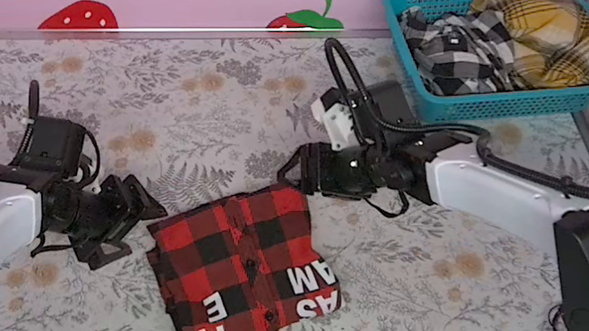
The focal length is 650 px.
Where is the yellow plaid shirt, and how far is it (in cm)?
(552, 35), 108.6 cm
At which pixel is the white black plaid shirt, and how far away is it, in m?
(476, 40), 1.101 m
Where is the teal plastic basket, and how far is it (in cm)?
(539, 46), 110.0 cm
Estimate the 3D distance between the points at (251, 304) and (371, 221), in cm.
24.8
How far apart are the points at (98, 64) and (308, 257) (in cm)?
53.3
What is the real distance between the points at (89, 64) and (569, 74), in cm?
81.2
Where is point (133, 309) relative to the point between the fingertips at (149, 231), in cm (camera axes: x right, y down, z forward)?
-2.2, 11.1, 0.8
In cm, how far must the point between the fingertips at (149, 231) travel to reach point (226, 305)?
14.5
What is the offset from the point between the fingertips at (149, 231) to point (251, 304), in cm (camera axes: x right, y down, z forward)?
13.7, 8.6, -4.8
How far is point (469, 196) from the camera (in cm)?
63.3
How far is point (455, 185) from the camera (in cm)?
64.6
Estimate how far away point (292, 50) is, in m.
1.216
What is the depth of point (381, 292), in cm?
91.7
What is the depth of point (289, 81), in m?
1.174
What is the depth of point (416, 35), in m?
1.108
